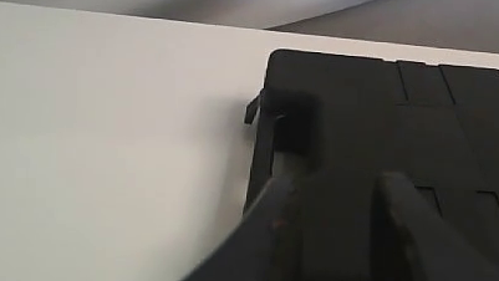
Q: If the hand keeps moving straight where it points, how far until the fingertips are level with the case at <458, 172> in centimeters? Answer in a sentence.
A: Projected onto the approach axis, the distance from the fingertips to the case at <458, 172> comes to 23.3 cm.
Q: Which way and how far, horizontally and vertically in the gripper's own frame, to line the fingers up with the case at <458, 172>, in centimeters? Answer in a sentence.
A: In the tool frame, pointing the fingers straight at the case at <458, 172> calls for a shift of 7.6 cm to the right and 11.4 cm down.
